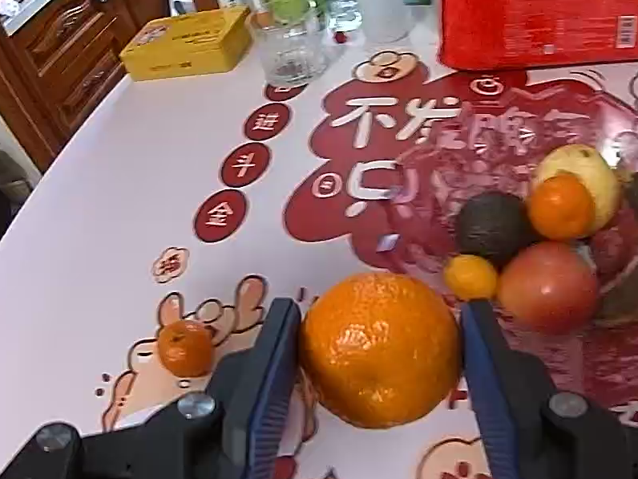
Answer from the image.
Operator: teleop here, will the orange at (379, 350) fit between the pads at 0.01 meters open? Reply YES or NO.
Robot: NO
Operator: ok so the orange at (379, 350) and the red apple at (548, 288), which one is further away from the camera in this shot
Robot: The red apple
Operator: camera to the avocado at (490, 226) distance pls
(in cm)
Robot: About 32.9 centimeters
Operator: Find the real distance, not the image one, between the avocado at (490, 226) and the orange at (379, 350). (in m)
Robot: About 0.240 meters
